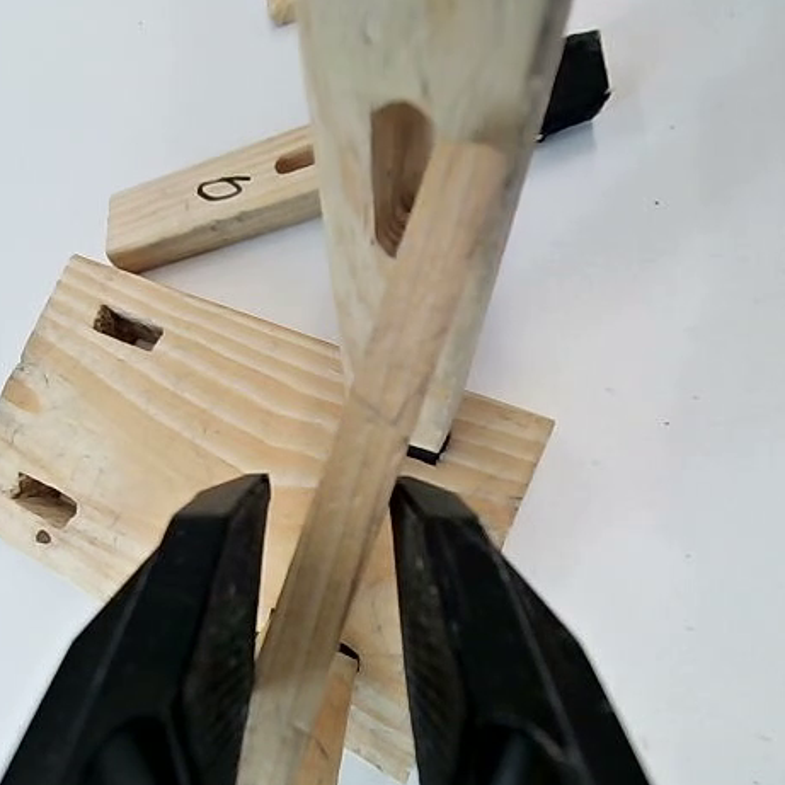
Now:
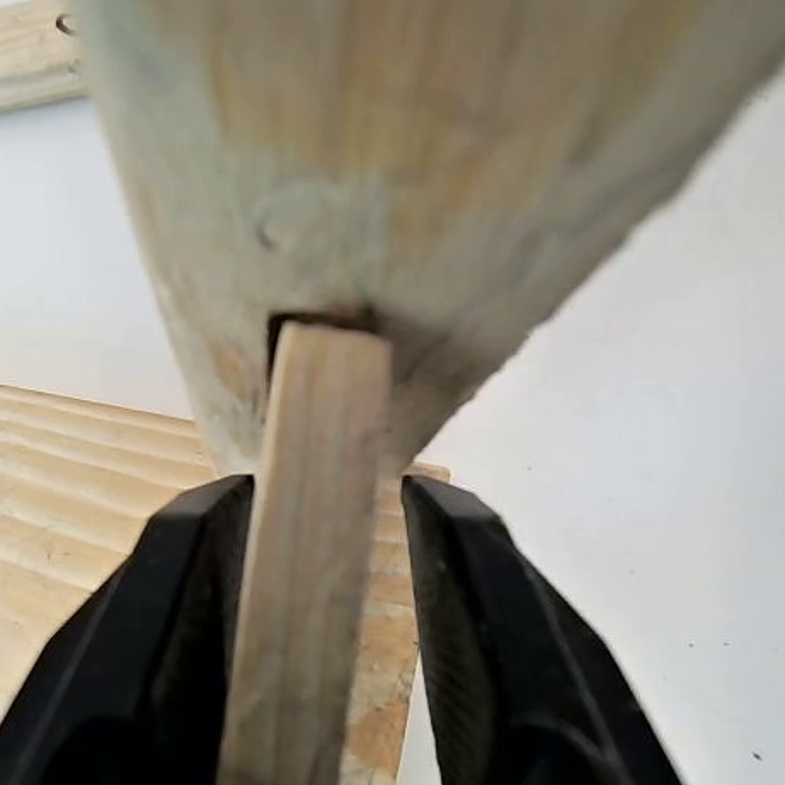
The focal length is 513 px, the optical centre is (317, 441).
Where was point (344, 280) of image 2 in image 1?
moved
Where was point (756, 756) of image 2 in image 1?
out of view
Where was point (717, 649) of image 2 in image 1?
out of view
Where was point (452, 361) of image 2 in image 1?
moved
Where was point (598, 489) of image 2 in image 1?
out of view
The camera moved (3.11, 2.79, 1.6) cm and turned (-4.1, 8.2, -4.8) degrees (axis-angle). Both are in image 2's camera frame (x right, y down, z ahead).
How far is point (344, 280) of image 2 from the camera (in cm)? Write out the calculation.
In image 1: it moved, so can't triangulate
Estimated depth ~ 6.7 cm
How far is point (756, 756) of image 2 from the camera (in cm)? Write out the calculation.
In image 1: out of view, so can't triangulate
Estimated depth ~ 16.2 cm
